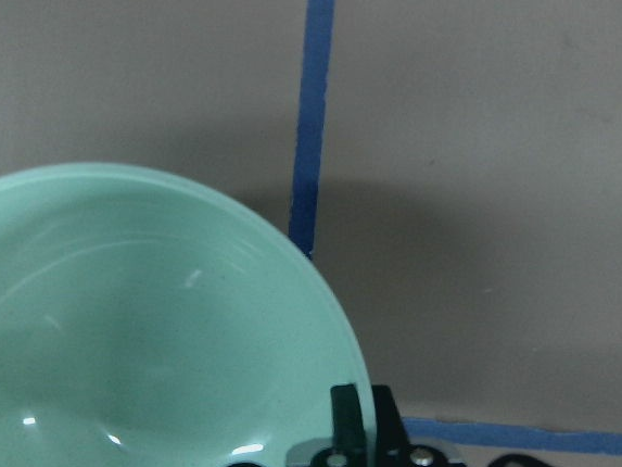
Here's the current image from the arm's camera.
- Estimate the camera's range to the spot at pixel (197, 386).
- Around 18.8 cm
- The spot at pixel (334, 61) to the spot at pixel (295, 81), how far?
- Around 1.6 cm
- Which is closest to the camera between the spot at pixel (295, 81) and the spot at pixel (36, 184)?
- The spot at pixel (36, 184)
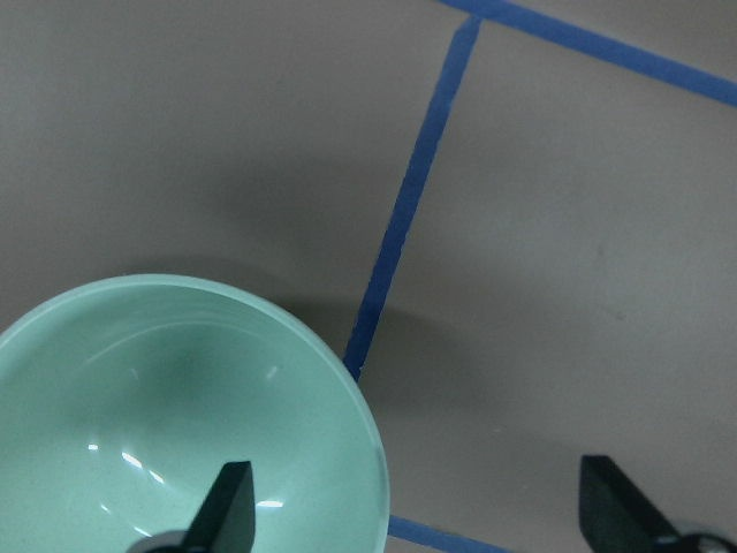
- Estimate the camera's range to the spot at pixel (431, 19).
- Around 22.4 cm
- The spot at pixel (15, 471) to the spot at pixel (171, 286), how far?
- Around 10.3 cm
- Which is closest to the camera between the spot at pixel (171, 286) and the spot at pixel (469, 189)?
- The spot at pixel (171, 286)
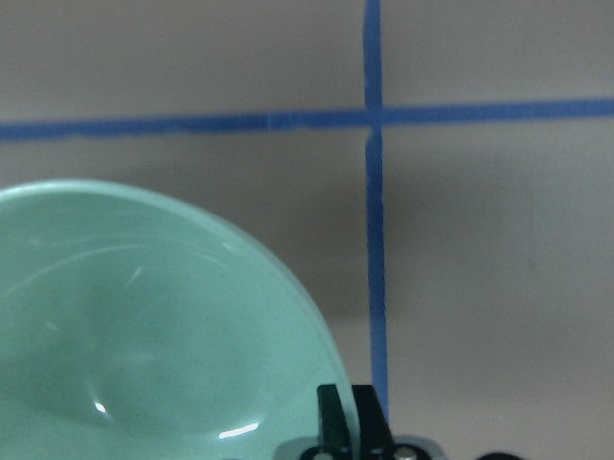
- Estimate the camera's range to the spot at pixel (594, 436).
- Around 29.7 cm
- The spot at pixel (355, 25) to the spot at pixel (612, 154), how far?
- Around 15.9 cm
